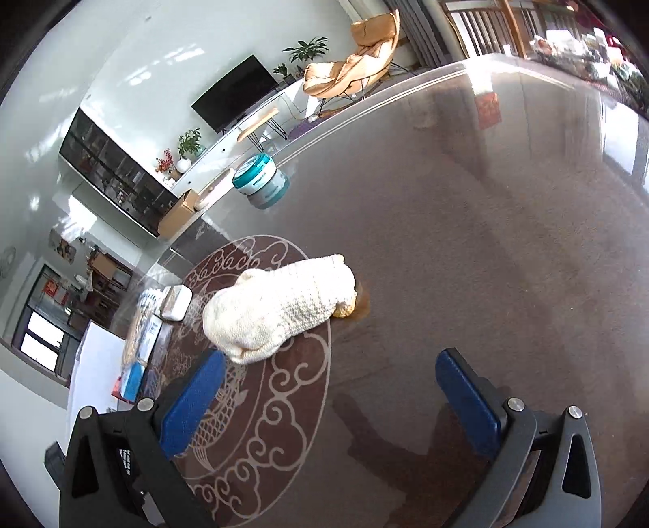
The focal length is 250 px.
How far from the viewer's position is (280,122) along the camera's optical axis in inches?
83.66

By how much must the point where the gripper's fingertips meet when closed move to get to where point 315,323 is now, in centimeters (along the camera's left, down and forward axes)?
(0.9, -1.0, 2.2)

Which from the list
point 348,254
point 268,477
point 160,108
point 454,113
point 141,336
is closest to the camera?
point 268,477

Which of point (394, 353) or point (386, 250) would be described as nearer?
point (394, 353)

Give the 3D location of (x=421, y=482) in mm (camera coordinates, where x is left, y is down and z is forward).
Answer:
(-45, 97, 84)

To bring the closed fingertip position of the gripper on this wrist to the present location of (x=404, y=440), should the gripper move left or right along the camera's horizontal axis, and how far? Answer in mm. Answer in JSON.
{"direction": "right", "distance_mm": 37}

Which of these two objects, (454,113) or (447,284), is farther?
(454,113)

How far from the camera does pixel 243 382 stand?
6.93 inches

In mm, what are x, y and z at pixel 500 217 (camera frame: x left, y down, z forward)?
(-112, -40, 131)

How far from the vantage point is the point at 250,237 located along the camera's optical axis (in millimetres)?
286

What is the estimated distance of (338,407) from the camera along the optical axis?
129 mm

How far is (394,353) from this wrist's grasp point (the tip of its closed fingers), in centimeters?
3.5

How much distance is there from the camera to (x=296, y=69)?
1.870 metres

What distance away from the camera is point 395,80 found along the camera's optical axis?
1535mm

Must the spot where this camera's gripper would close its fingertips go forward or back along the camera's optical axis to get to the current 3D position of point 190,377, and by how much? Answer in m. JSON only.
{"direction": "back", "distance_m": 0.046}

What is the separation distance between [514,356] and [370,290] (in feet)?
0.318

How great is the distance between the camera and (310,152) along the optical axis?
1.091 ft

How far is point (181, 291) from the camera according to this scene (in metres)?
0.285

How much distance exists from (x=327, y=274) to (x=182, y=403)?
4.03 inches

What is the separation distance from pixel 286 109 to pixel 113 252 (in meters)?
3.614

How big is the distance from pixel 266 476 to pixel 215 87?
292.6 centimetres

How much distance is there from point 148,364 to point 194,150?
9.198 ft

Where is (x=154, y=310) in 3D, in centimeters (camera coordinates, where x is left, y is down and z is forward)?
(25.9, 4.6, 30.7)

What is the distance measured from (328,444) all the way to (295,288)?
0.304 feet

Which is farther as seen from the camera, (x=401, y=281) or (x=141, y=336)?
(x=141, y=336)

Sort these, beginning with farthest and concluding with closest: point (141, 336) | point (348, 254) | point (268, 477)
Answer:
point (141, 336)
point (348, 254)
point (268, 477)

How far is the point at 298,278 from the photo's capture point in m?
0.145
